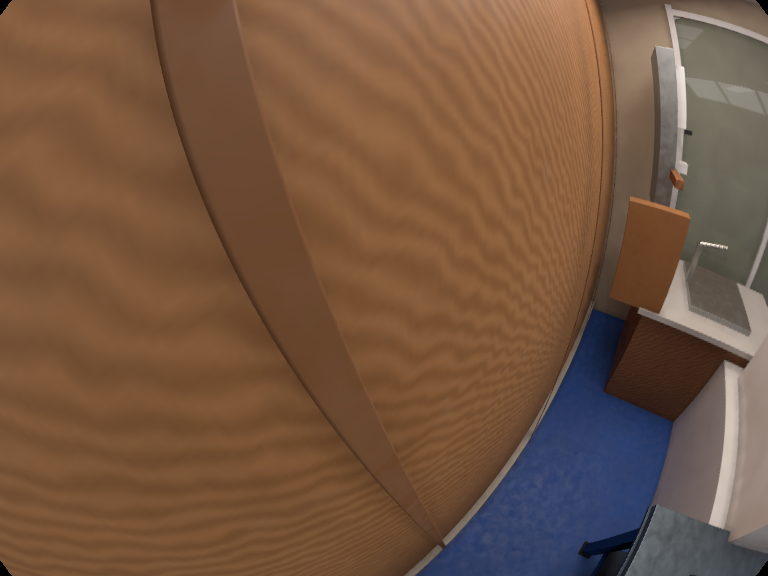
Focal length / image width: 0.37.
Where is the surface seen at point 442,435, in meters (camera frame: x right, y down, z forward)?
(0.079, 0.200, 0.344)

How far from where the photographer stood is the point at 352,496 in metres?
0.239

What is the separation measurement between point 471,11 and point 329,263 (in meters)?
0.243

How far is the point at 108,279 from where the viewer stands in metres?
0.071

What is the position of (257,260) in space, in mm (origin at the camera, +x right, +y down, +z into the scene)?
(-36, -8, 75)

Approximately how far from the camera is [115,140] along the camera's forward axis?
0.058 metres

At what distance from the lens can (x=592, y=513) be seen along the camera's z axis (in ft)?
3.215

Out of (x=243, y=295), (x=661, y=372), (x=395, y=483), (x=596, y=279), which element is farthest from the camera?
(x=596, y=279)

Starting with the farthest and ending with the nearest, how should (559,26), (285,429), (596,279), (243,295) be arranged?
(596,279) → (559,26) → (285,429) → (243,295)

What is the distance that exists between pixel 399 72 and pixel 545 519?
1998 mm

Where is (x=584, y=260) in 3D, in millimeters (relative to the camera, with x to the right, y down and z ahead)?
(790, -108, 922)

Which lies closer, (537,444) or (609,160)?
(609,160)

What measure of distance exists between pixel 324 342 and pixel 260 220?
50mm

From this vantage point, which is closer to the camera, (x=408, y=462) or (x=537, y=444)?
(x=408, y=462)

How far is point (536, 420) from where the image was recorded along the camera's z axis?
1573 millimetres

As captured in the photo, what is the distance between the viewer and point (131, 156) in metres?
0.065

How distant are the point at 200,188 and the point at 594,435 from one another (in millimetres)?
2261

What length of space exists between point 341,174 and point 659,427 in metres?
2.530

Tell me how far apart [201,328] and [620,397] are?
2.473m

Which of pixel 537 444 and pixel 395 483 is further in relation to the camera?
pixel 537 444

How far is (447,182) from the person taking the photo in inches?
7.46

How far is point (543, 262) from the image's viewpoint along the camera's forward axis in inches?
16.97

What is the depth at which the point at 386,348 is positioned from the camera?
0.647 feet
